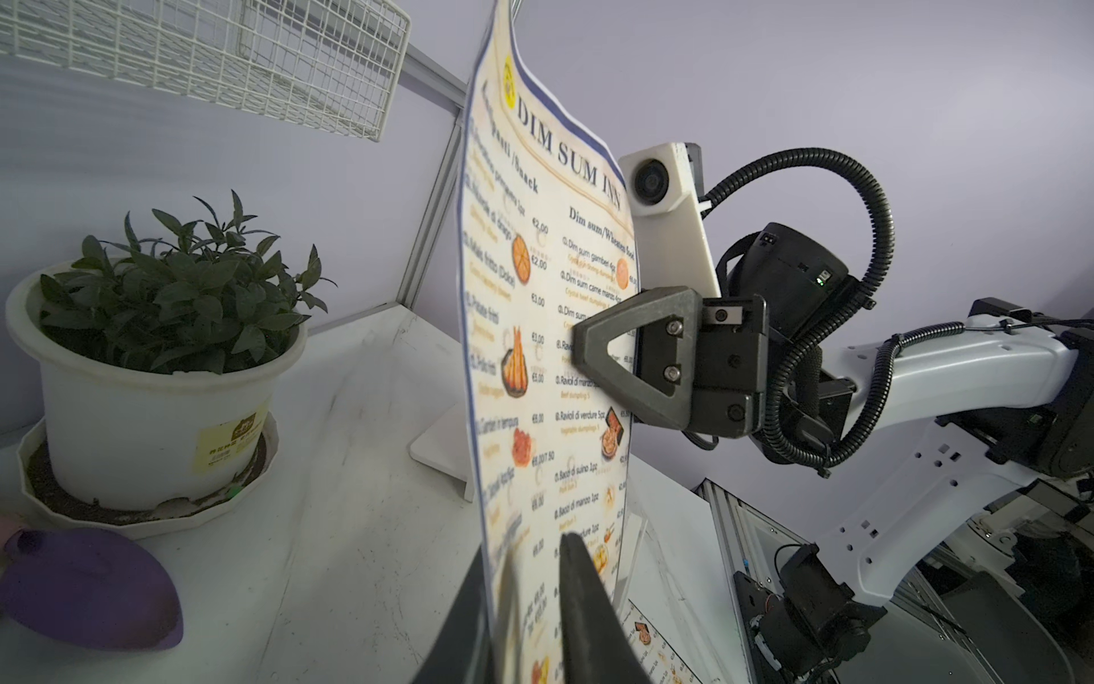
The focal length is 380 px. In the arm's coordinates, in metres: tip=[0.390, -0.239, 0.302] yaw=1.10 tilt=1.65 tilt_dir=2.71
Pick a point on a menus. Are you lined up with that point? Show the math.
Menus: at (548, 267)
Spot straight below the gripper: (513, 597)
Offset right in the image: about -0.019 m, ignoring height (the point only appears right of the landing spot because of the viewpoint)
Offset up in the image: about 0.069 m
Image right, in the arm's axes = (cos(yaw), sin(yaw)) = (cos(1.10), sin(1.10)) = (0.454, 0.891)
Image up, in the arm's axes = (-sin(yaw), cos(yaw)) = (-0.891, 0.454)
Move = offset right * image right + offset up * image up = -0.019 * (0.454, 0.891) + 0.069 * (-0.891, 0.454) = (-0.070, 0.014) m
Goal = tip + move = (0.390, -0.239) + (-0.070, 0.014) = (0.320, -0.225) m
Length of the move = sqrt((-0.070)^2 + 0.014^2) = 0.071 m
Lined up (within 0.02 m)? 0.071 >= 0.02, so no
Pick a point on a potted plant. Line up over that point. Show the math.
Potted plant: at (161, 333)
Spot straight below the gripper: (513, 597)
Offset right in the image: about -0.232 m
Offset up in the image: about 0.177 m
Image right, in the arm's axes = (cos(yaw), sin(yaw)) = (cos(1.10), sin(1.10)) = (0.454, 0.891)
Image up, in the arm's axes = (-sin(yaw), cos(yaw)) = (-0.891, 0.454)
Move = offset right * image right + offset up * image up = -0.232 * (0.454, 0.891) + 0.177 * (-0.891, 0.454) = (-0.263, -0.126) m
Goal = tip + move = (0.390, -0.239) + (-0.263, -0.126) = (0.127, -0.365) m
Length of the move = sqrt((-0.263)^2 + (-0.126)^2) = 0.292 m
Lined up to begin with (within 0.02 m)? 0.292 >= 0.02, so no
